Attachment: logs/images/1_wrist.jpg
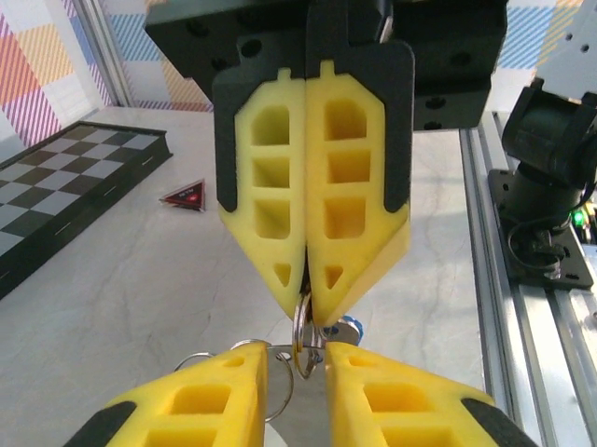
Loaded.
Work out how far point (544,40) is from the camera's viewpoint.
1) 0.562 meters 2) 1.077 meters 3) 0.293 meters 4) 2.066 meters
1) 0.562 meters
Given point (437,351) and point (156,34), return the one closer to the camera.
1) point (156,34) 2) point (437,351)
1) point (156,34)
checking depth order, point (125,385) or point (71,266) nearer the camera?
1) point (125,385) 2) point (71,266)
1) point (125,385)
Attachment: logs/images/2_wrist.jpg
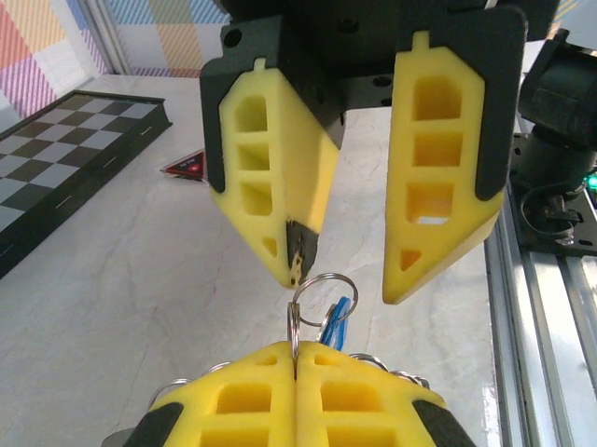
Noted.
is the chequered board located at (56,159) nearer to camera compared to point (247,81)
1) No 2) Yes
1) No
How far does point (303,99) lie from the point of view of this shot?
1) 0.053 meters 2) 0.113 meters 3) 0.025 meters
2) 0.113 meters
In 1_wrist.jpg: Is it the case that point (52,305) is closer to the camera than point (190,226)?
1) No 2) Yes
2) Yes
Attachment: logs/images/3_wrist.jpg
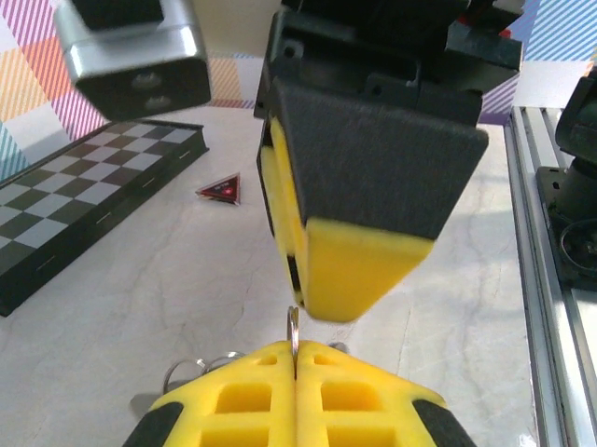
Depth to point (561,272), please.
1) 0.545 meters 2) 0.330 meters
2) 0.330 meters
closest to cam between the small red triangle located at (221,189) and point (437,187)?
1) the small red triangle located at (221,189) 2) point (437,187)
2) point (437,187)
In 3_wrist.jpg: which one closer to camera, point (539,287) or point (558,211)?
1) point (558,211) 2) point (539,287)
2) point (539,287)
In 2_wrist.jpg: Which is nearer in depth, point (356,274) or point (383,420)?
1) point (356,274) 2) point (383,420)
2) point (383,420)
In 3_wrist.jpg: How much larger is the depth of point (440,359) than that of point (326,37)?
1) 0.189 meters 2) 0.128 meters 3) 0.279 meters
1) 0.189 meters
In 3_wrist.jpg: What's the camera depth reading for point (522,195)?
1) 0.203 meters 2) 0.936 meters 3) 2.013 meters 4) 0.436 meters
4) 0.436 meters
